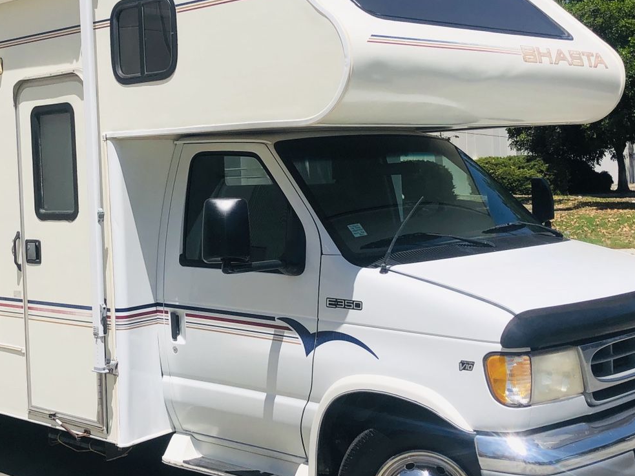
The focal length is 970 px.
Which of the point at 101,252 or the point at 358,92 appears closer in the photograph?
the point at 358,92

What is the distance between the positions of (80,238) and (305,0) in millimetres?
1987

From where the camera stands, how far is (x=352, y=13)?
4.33 m

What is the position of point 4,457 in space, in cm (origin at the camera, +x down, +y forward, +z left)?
(157, 679, 223)

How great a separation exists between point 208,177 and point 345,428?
1509 millimetres

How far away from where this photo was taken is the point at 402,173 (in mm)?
5253

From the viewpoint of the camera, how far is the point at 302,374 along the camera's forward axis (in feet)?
15.5

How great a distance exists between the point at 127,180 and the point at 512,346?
232 centimetres

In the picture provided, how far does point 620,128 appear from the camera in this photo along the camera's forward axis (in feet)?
104

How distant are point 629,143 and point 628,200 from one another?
7.12 m

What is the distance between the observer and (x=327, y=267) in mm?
4665

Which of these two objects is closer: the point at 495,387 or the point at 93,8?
the point at 495,387

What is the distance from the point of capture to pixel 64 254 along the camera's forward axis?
5.50m

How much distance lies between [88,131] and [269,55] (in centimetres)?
132

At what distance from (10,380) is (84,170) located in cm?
150

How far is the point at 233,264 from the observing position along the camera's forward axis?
477cm

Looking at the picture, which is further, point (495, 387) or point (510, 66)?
point (510, 66)

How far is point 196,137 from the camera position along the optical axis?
5213 millimetres

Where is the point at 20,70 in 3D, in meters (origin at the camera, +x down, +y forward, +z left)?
(-1.01, 5.67, 1.79)

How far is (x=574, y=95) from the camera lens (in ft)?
18.7

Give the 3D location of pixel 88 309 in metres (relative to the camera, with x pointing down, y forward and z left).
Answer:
(0.40, 5.36, 1.28)
